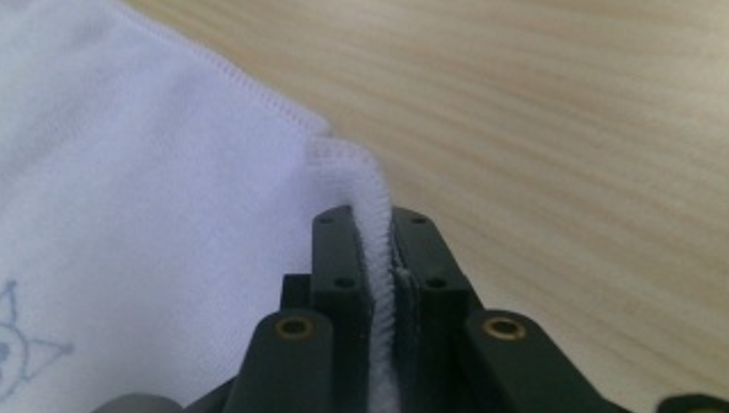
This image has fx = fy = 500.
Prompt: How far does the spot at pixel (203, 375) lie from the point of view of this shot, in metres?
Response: 0.088

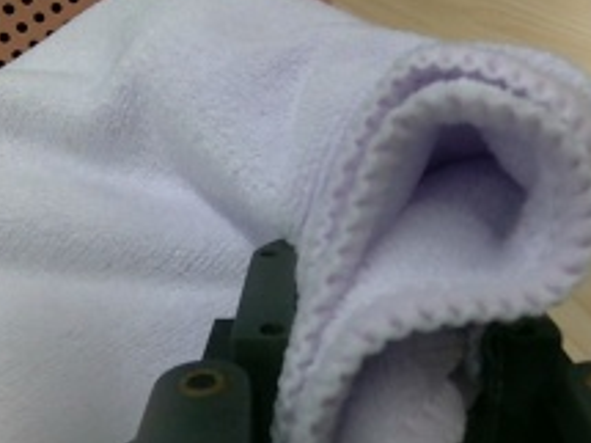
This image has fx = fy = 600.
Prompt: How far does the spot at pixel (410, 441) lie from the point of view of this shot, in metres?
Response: 0.071

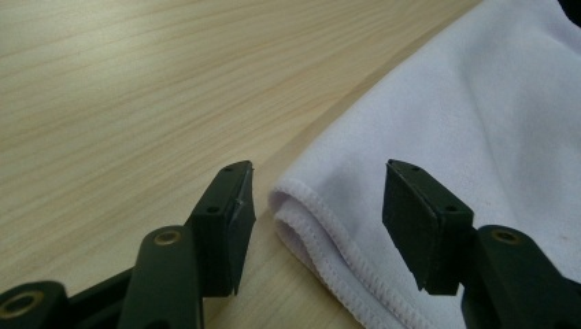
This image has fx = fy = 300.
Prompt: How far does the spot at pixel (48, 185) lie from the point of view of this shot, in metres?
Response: 0.112

